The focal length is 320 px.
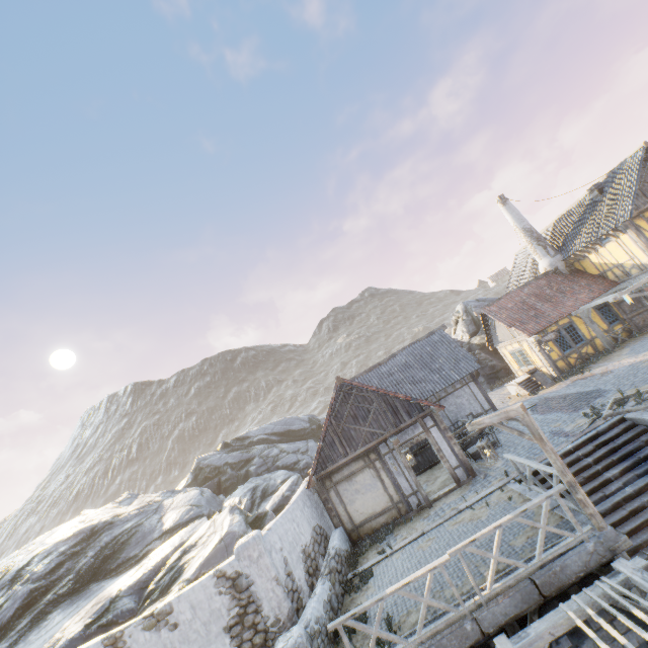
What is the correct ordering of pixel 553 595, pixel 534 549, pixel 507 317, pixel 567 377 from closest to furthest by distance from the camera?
pixel 553 595
pixel 534 549
pixel 567 377
pixel 507 317

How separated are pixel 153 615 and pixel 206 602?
1.40 meters

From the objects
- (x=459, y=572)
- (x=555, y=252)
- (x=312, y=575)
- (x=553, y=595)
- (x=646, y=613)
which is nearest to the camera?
(x=646, y=613)

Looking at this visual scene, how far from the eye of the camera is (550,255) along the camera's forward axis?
22.1 metres

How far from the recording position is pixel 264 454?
29.2 metres

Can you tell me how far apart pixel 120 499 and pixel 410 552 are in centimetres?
2337

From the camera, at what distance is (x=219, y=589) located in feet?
27.1

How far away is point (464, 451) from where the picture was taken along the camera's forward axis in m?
14.5

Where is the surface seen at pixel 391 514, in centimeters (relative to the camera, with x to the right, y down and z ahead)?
(264, 749, 1271)

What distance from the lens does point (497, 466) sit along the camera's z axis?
500 inches

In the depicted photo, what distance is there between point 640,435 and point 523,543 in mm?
6128

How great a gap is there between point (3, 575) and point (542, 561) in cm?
2482

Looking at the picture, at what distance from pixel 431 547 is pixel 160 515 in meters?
18.3

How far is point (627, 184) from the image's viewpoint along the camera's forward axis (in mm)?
17578

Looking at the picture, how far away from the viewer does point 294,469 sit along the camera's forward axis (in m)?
26.8

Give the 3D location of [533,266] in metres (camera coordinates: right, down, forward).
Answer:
(16.66, -4.56, 25.81)

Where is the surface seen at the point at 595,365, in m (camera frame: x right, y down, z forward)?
(14.92, 2.25, 17.78)

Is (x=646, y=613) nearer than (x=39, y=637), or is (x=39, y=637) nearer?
(x=646, y=613)

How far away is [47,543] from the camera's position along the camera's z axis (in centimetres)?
1917

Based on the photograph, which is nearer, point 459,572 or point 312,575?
point 459,572

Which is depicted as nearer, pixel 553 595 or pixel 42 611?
pixel 553 595

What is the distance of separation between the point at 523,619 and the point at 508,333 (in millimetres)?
17243

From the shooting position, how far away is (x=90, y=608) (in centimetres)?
1293
